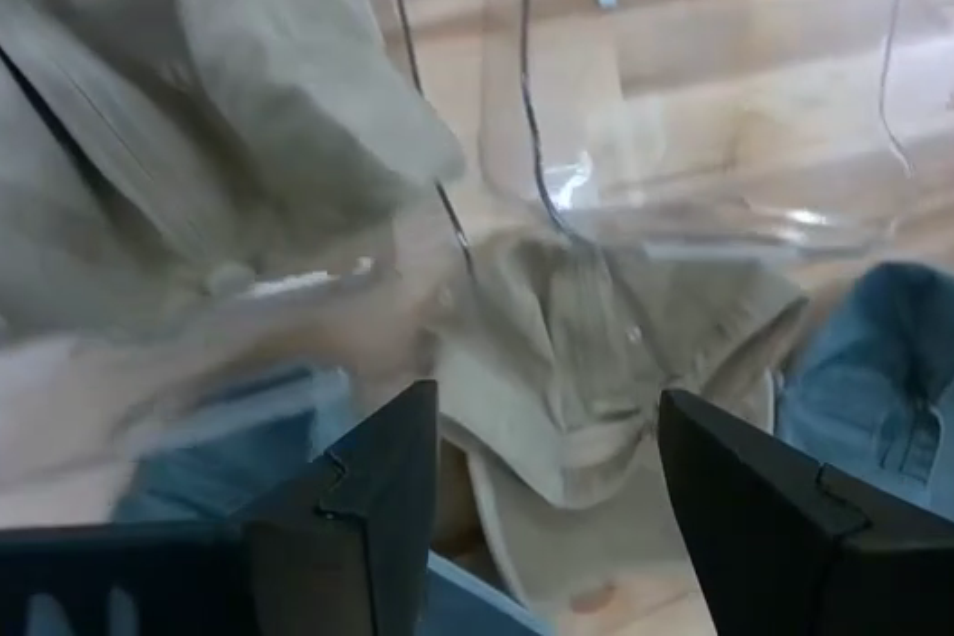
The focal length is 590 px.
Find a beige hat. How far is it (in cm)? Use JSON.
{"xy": [580, 329], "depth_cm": 32.6}
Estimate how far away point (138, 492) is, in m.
0.250
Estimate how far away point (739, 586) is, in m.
0.078
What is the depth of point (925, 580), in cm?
4.9
